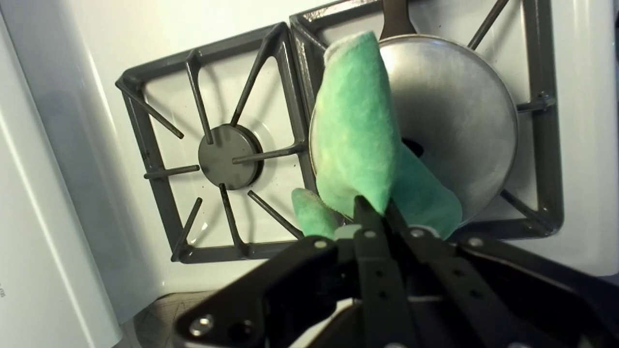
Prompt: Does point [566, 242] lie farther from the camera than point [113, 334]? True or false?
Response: False

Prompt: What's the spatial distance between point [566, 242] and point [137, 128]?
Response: 0.507m

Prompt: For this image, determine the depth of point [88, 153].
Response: 0.491m

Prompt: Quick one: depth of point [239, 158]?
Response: 0.409m

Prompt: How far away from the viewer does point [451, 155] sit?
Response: 0.265m

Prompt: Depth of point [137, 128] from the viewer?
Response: 0.464m

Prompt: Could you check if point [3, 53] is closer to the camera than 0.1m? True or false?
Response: False

